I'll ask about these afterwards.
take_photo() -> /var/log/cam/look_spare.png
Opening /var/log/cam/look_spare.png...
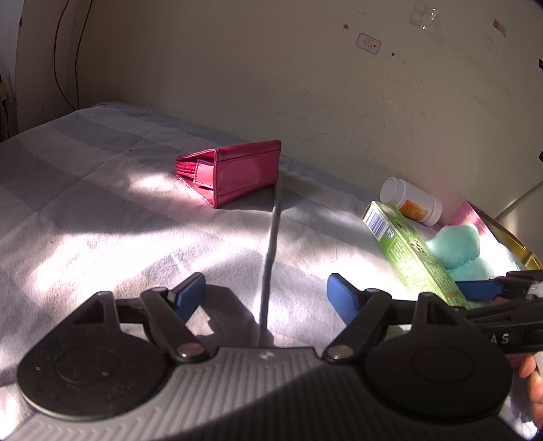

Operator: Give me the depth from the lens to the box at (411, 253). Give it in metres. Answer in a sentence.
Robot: The box at (411, 253) is at a depth of 0.217 meters.
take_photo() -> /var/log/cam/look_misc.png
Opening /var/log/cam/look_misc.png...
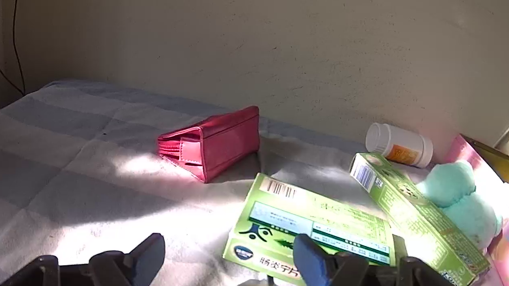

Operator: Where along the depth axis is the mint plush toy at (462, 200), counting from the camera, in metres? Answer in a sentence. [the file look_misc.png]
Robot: The mint plush toy at (462, 200) has a depth from the camera of 0.237 meters.
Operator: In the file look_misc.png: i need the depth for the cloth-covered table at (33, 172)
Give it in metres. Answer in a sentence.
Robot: The estimated depth of the cloth-covered table at (33, 172) from the camera is 0.247 meters.
